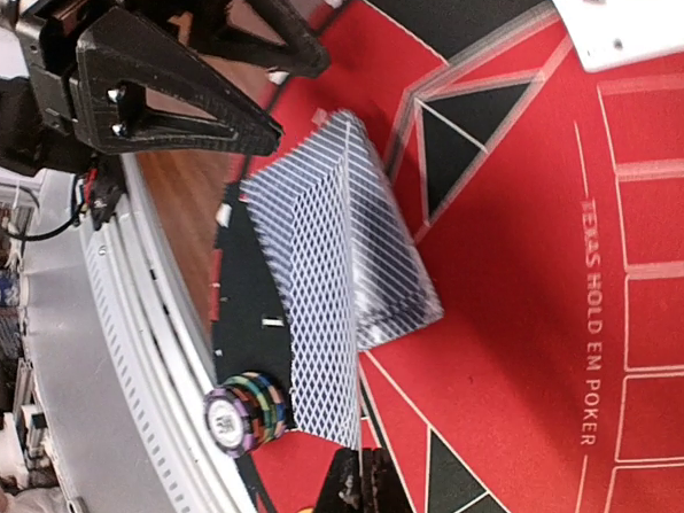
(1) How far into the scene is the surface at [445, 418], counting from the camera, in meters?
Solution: About 0.149 meters.
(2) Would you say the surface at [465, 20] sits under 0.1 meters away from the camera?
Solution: No.
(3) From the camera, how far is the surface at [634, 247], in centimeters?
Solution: About 11.4 centimeters from the camera.
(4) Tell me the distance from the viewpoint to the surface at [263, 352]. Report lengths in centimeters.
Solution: Looks like 20.8 centimeters.
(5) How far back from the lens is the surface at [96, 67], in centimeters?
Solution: I'd estimate 9.7 centimeters.
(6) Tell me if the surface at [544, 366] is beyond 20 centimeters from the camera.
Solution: No.
